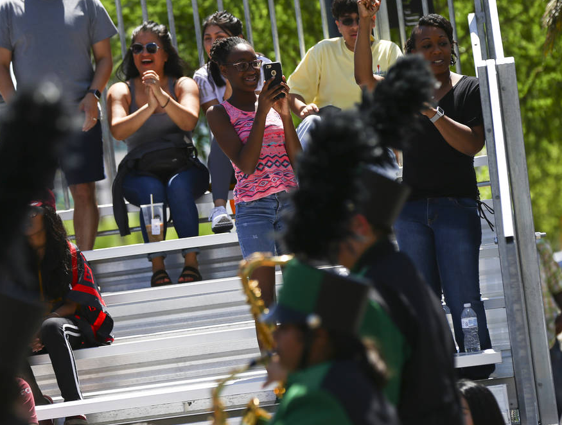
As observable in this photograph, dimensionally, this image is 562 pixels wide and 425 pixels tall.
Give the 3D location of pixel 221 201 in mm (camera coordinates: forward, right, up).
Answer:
(11708, -367, 69)

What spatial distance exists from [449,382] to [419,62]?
973mm

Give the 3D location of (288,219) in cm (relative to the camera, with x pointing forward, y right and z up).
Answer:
(446, 2, -2)

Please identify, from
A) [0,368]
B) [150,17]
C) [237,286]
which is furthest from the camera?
[150,17]

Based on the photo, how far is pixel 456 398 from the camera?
15.8ft

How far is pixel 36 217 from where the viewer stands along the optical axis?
10.3m

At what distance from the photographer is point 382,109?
16.7ft

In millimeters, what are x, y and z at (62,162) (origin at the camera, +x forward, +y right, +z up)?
(10967, -1256, 290)

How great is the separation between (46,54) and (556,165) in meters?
33.6

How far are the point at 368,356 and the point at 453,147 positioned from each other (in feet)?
17.7

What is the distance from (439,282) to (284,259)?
14.5ft

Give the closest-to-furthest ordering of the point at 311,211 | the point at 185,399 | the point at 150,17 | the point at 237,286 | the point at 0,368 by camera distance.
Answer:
the point at 0,368, the point at 311,211, the point at 185,399, the point at 237,286, the point at 150,17

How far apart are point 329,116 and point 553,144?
1081 inches

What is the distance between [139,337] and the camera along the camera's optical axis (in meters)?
10.9

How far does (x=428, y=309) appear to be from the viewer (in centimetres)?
478

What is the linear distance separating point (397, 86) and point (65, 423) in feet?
15.6

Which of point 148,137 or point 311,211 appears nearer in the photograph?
point 311,211

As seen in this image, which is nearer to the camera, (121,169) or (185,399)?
(185,399)

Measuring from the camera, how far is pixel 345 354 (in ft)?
13.7

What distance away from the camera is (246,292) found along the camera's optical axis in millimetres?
6367

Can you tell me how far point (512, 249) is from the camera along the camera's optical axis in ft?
28.2

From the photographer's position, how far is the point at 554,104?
29.2 meters

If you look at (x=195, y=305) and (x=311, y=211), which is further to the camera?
(x=195, y=305)
